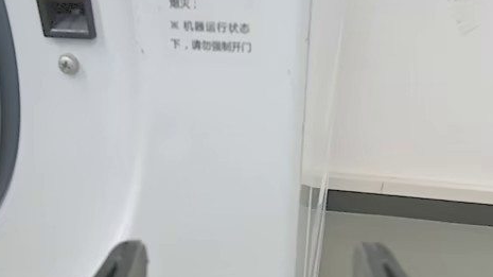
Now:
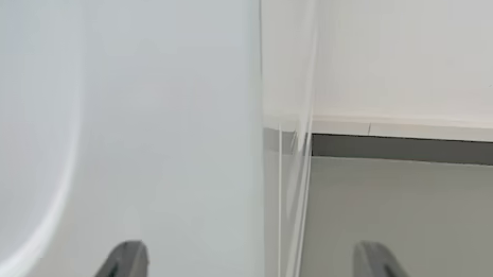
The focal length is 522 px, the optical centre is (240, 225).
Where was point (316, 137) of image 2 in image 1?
[331, 193]
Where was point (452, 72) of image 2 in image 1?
[463, 139]
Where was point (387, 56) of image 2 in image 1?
[401, 122]
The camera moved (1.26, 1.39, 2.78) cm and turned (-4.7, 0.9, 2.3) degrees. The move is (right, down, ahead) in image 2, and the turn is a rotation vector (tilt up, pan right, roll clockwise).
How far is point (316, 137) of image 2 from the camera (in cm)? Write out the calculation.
In image 1: (331, 193)
Lens distortion: small
Without the rotation = (331, 193) rotated by (4.7, -0.9, -2.3) degrees = (321, 146)
Disparity in y = 146 - 137 = 9 px, too small to triangulate
Depth ≈ 89.7 cm
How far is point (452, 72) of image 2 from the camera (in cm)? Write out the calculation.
In image 1: (463, 139)
Lens distortion: small
Without the rotation = (463, 139) rotated by (4.7, -0.9, -2.3) degrees = (453, 86)
Disparity in y = 86 - 72 = 14 px
Pixels from centre = 86 - 225 = -139 px
Depth = (focal length × move down - pixels from centre × move ahead) / disparity = (522 × 1.39 - (-139) × 2.78) / 14 = (725.58 - (-386.42)) / 14 = 1112 / 14 = 79.4 cm
